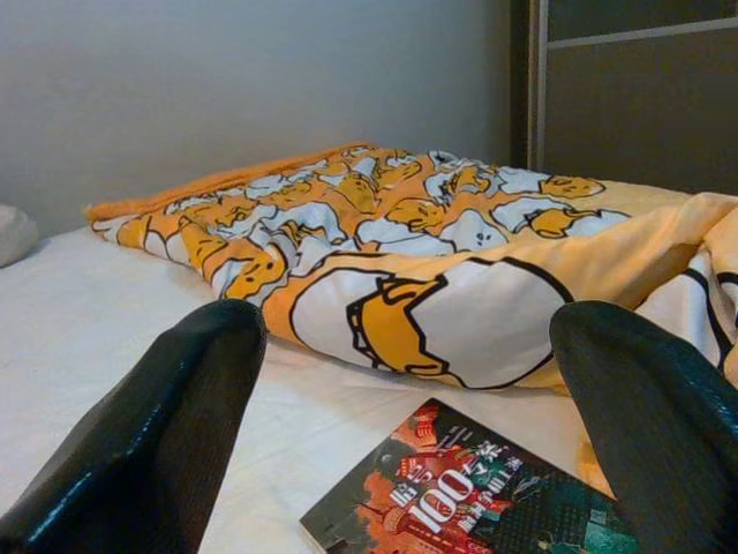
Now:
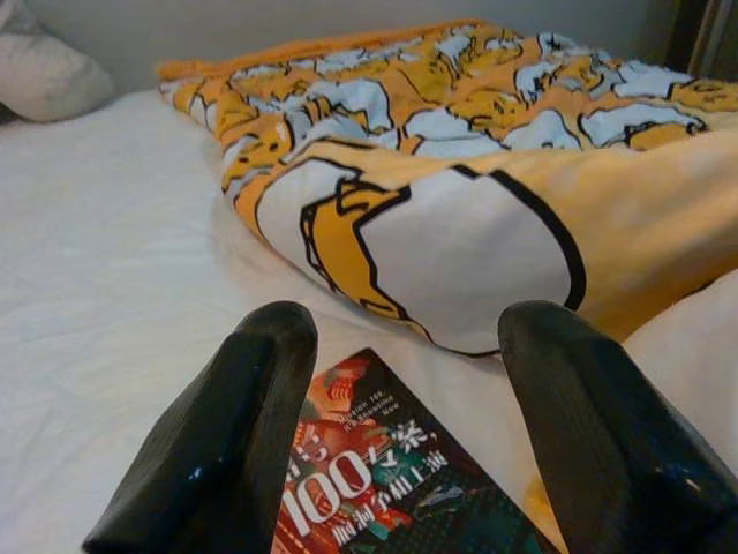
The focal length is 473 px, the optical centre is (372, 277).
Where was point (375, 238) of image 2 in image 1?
[425, 315]
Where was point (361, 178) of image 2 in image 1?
[396, 276]
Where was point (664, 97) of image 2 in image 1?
[538, 191]
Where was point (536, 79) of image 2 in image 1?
[440, 186]
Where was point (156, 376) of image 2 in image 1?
[252, 466]
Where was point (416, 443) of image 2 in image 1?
[496, 454]
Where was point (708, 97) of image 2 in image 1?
[565, 188]
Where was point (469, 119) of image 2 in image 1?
[407, 223]
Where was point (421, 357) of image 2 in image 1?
[462, 398]
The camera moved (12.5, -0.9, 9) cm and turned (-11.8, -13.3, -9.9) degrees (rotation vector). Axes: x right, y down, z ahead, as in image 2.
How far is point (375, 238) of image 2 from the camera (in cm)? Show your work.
In image 1: (425, 315)
Lens distortion: small
With the camera's turn undone = (425, 315) rotated by (11.8, 13.3, 9.9) degrees = (542, 236)
Disparity in x = 542 - 375 = 167 px
Pixels from centre = 542 - 372 = 170 px
Depth = (focal length * move right - pixels from centre * move ahead) / disparity = (473 * 12.5 - 170 * 9) / 167 = (5912.5 - 1530) / 167 = 4382.5 / 167 = 26.2 cm
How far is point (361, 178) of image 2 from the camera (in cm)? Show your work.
In image 1: (396, 276)
Lens distortion: small
With the camera's turn undone = (396, 276) rotated by (11.8, 13.3, 9.9) degrees = (520, 190)
Disparity in x = 520 - 361 = 159 px
Pixels from centre = 520 - 372 = 148 px
Depth = (focal length * move right - pixels from centre * move ahead) / disparity = (473 * 12.5 - 148 * 9) / 159 = (5912.5 - 1332) / 159 = 4580.5 / 159 = 28.8 cm
